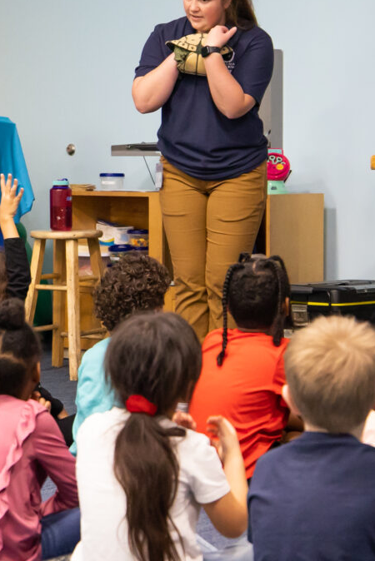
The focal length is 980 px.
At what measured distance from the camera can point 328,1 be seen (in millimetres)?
3884

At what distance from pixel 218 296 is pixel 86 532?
1.23 m

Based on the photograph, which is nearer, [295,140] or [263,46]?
[263,46]

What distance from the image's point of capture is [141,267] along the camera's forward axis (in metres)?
2.16

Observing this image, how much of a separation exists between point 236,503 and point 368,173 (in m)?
2.54

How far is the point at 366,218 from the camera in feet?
12.7

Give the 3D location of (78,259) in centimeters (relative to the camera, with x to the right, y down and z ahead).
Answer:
(-45, -9, 405)

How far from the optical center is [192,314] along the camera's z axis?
107 inches

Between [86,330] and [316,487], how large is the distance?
287cm

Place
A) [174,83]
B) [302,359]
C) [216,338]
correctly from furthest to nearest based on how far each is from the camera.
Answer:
[174,83]
[216,338]
[302,359]

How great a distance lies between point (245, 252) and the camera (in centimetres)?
253

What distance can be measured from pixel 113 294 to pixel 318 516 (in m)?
0.96

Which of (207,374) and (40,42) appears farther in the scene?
(40,42)

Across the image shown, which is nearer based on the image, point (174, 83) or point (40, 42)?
point (174, 83)

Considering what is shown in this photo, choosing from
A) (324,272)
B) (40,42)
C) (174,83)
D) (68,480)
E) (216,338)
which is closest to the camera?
(68,480)

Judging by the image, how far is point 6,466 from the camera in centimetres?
164

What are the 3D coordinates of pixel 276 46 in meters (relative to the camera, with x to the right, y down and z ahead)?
(0.37, -0.98, 4.05)

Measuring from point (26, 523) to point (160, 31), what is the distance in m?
1.57

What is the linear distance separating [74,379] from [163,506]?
2.22 m

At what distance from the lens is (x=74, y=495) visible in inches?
70.6

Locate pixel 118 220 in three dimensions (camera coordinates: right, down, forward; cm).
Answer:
(-31, -27, 437)

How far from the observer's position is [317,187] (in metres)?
3.98

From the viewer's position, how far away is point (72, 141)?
4.83 meters
